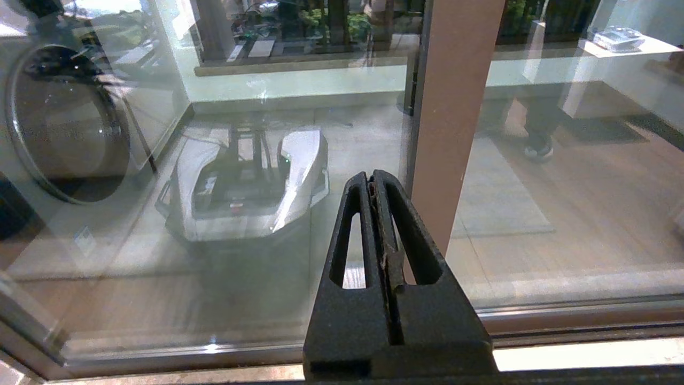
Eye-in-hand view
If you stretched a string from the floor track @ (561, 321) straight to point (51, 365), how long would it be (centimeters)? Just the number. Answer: 168.5
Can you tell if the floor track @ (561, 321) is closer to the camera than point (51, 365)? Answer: nope
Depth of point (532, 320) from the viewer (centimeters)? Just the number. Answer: 121.2
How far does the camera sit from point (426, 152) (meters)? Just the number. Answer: 0.563
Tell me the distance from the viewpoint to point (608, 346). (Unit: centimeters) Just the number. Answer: 130.6
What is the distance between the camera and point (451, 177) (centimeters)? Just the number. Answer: 60.4
